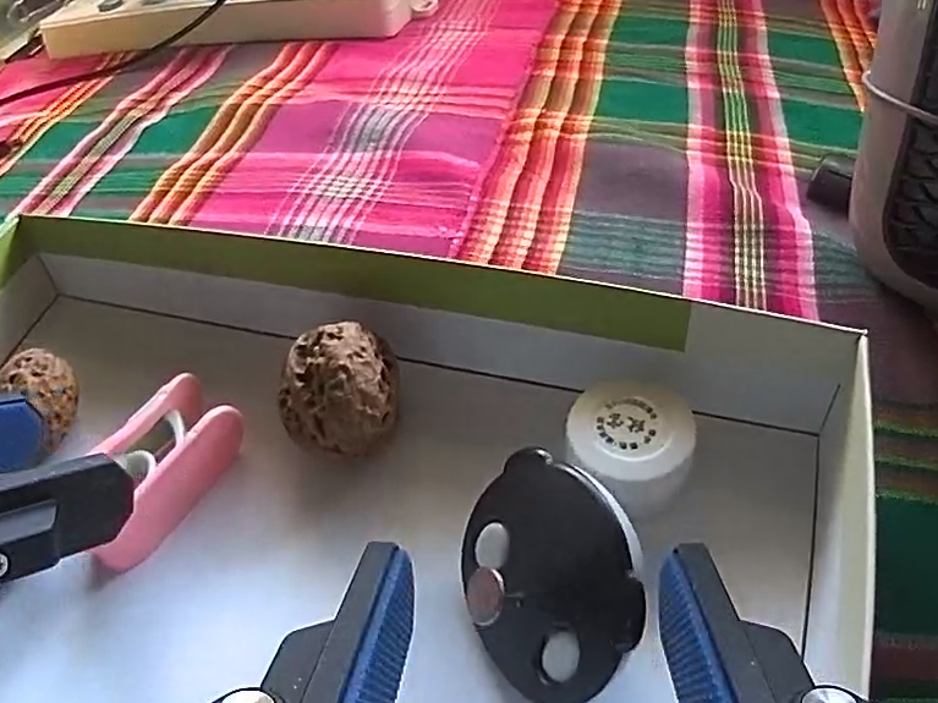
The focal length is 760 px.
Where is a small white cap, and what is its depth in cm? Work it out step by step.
Position in the image: (632, 434)
Edges: (582, 395), (685, 480)
Size in pixels = √((685 − 582)² + (480 − 395)²) = 134 px
Physical size ≈ 2.8 cm
Depth = focal length × physical size ÷ size in pixels = 760 × 2.8 ÷ 134 = 15.9 cm
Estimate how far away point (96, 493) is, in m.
0.130
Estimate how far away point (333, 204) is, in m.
0.241
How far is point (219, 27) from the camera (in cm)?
35.0
